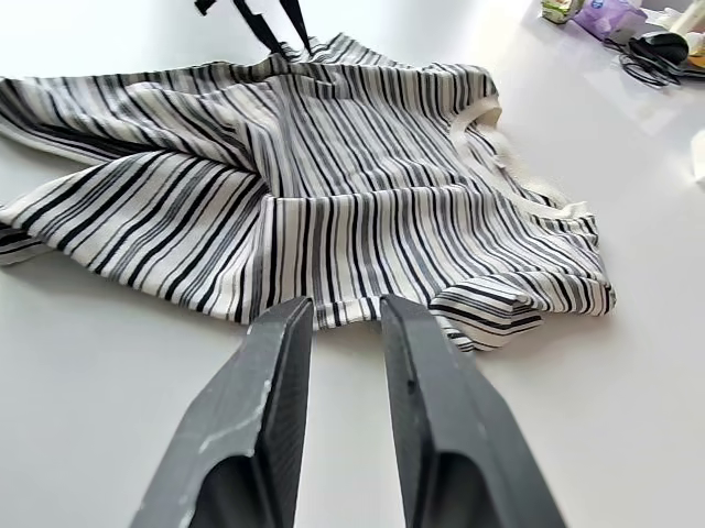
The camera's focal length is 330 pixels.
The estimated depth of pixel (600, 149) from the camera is 393 millimetres.
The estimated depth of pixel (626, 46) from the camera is 657 millimetres.
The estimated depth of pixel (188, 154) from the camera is 228 millimetres.
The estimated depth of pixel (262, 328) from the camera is 76 millimetres.
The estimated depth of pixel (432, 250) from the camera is 235 millimetres.
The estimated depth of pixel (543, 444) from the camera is 182 millimetres.
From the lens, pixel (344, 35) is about 378 millimetres away.
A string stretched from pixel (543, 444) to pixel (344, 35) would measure 432 millimetres.
